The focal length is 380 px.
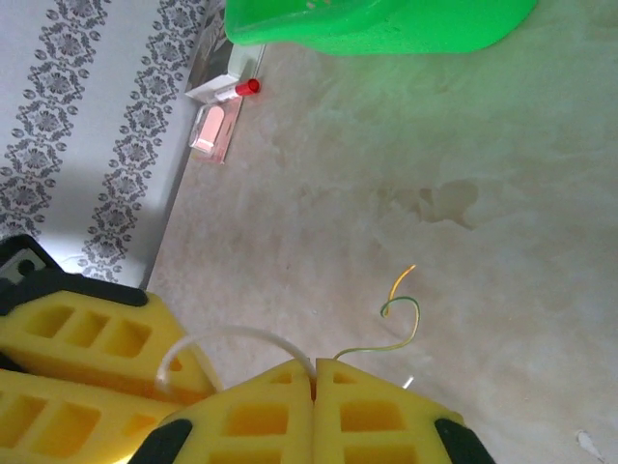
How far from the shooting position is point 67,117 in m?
0.584

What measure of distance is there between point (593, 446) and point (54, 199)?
0.703 metres

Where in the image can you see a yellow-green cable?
(417, 317)

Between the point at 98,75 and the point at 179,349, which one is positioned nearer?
the point at 179,349

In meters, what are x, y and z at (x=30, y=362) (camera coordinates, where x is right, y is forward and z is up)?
(-0.071, 0.096, -0.032)

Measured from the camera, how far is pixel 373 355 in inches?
9.30

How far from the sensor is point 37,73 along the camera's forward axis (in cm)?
55.2

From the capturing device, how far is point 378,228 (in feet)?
0.847

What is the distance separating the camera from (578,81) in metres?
0.178

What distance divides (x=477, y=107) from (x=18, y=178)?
64.3cm

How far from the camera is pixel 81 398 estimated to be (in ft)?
0.276

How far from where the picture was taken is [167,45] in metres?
0.635

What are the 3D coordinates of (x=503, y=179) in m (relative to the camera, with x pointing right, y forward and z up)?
(0.101, 0.196, 0.029)

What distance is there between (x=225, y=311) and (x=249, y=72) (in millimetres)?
298

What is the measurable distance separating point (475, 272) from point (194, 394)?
6.20 inches

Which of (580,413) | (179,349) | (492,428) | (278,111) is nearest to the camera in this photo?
(179,349)

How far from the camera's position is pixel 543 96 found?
189 millimetres

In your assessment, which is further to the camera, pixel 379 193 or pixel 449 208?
pixel 379 193
